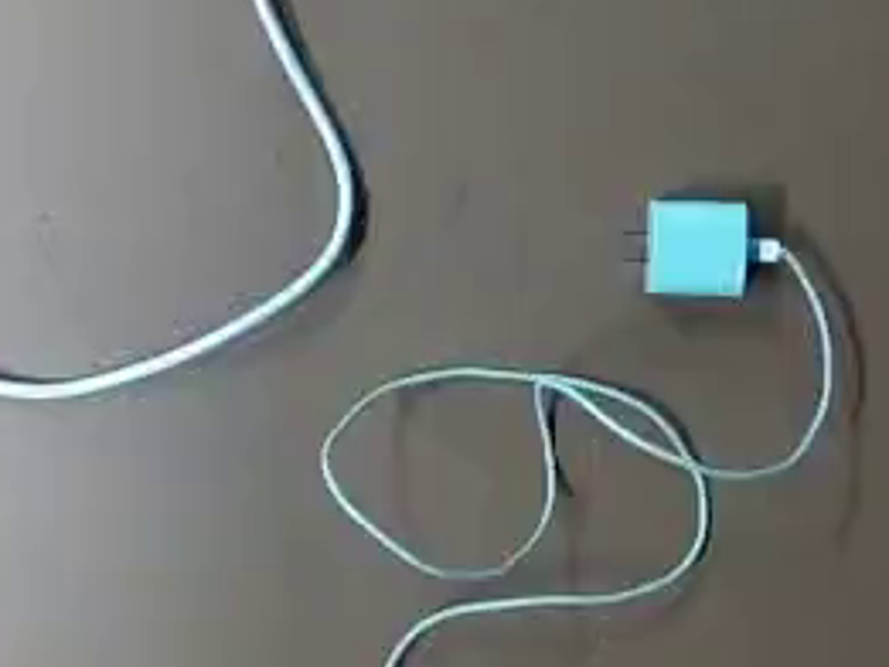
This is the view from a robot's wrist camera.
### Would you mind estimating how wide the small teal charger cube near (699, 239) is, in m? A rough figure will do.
about 0.05m

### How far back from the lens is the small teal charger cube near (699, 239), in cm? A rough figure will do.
about 59cm

